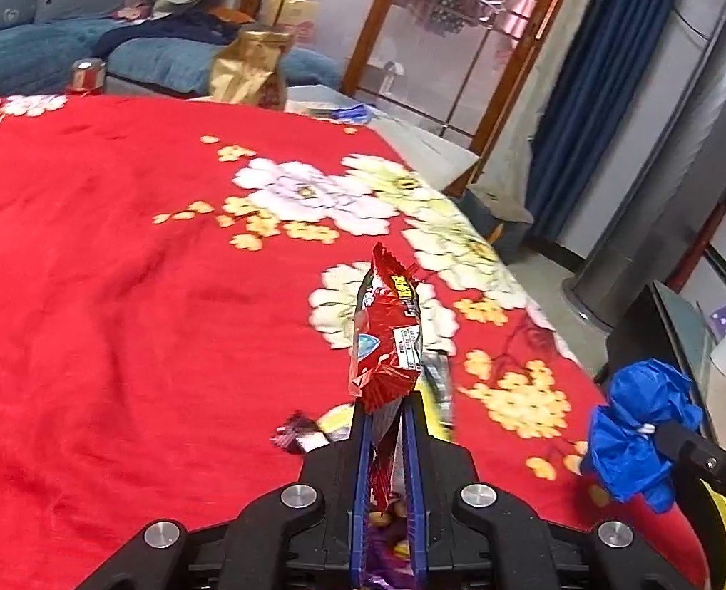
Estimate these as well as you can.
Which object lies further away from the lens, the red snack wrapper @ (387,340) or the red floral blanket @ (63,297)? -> The red floral blanket.
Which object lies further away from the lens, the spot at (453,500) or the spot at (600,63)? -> The spot at (600,63).
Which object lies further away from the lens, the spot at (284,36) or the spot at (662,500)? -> The spot at (284,36).
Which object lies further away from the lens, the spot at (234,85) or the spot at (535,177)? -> The spot at (535,177).
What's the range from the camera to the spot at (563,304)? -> 70.6 inches.
